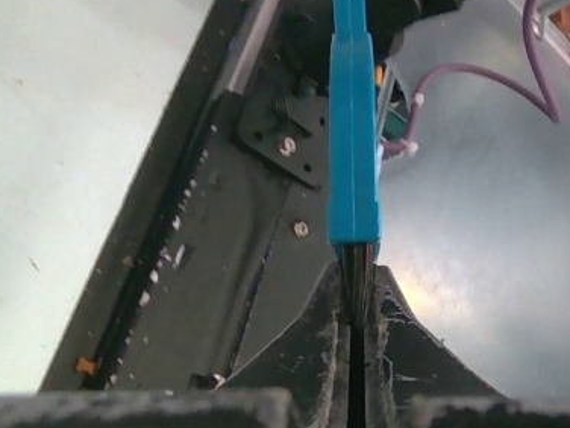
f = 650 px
pixel (247, 378) observed depth: 8.5 cm.
camera depth of pixel (387, 184): 48.7 cm.
measured depth of pixel (21, 357): 31.3 cm.
viewer distance to pixel (21, 160): 33.7 cm.
measured distance pixel (21, 160) to pixel (247, 378): 28.4 cm.
more distant of pixel (326, 67) / pixel (196, 324): Pixel (326, 67).
distance from camera to pixel (108, 371): 33.5 cm.
